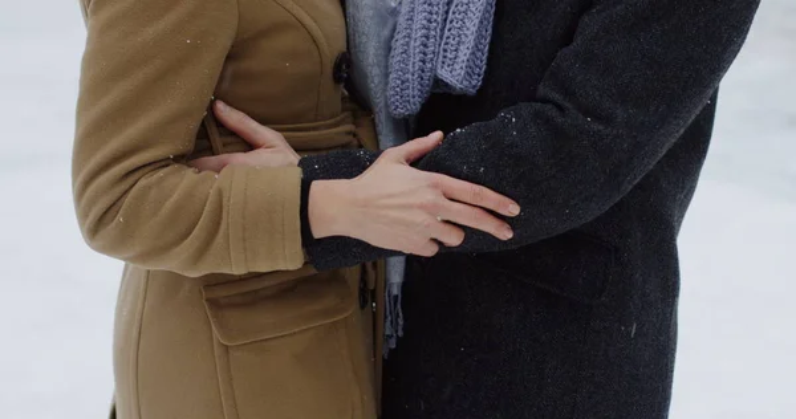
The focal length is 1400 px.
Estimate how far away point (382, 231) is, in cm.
129.2
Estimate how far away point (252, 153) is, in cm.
133.8
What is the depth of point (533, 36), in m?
1.363
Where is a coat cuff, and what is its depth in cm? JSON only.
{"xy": [265, 222], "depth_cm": 128.6}
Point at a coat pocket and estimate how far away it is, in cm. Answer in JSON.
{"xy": [561, 265], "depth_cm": 139.7}
